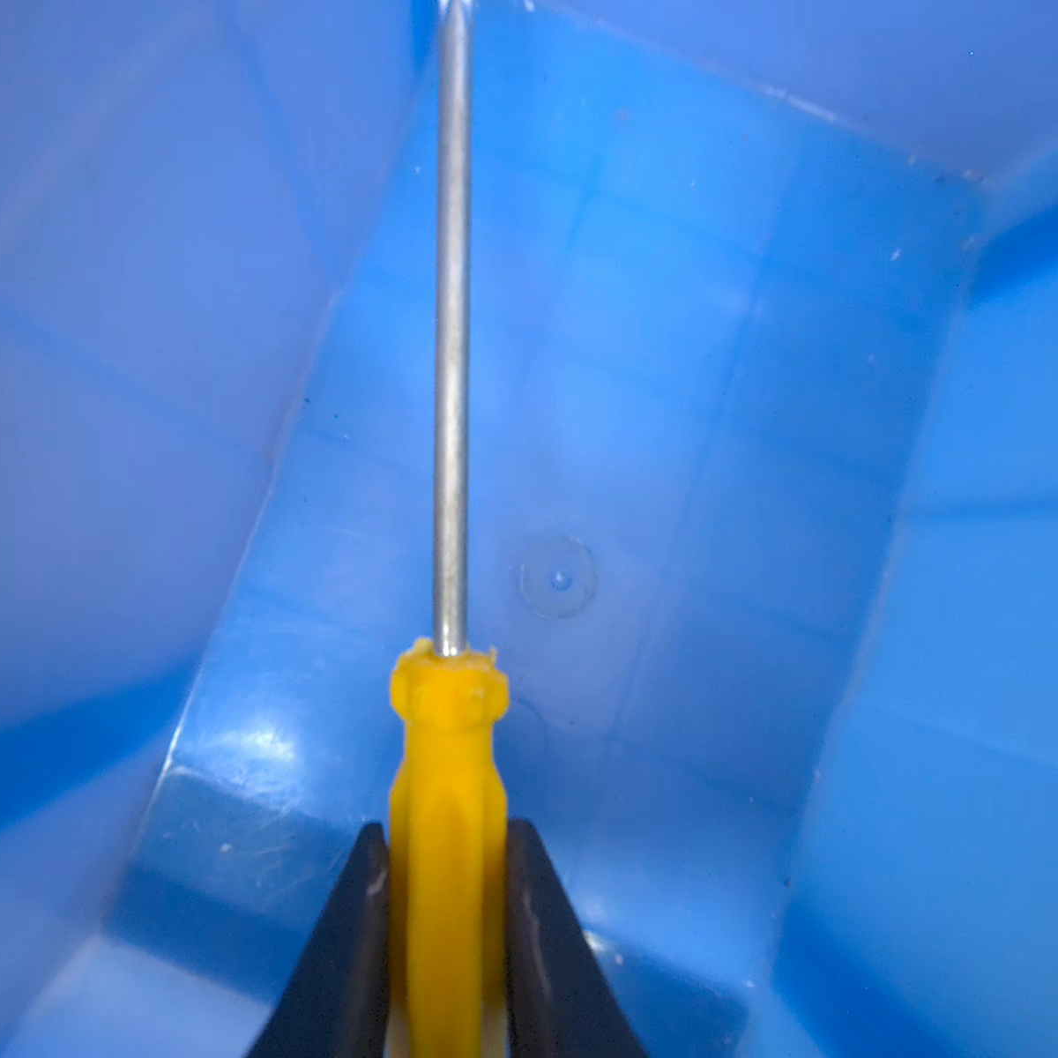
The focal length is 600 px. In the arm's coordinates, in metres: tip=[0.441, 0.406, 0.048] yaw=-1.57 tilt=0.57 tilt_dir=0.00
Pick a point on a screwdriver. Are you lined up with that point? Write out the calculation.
Screwdriver: pixel (450, 733)
Going straight down, the gripper lands at: (444, 852)
Gap right in the image ≈ 0.001 m
Gap up in the image ≈ 0.020 m
Image right, in the arm's axes = (cos(yaw), sin(yaw)) = (cos(-1.57), sin(-1.57)) = (0.001, -1.000)
Image up, in the arm's axes = (-sin(yaw), cos(yaw)) = (1.000, 0.001)
Move = gap right · image right + gap up · image up = 0.001 · (0.001, -1.000) + 0.020 · (1.000, 0.001) = (0.020, -0.001) m
Goal = tip + move = (0.441, 0.406) + (0.020, -0.001) = (0.461, 0.405) m
Length of the move = √(0.020² + (-0.001)²) = 0.02002 m
Lined up (within 0.02 m)? 0.02002 ≥ 0.02, so no
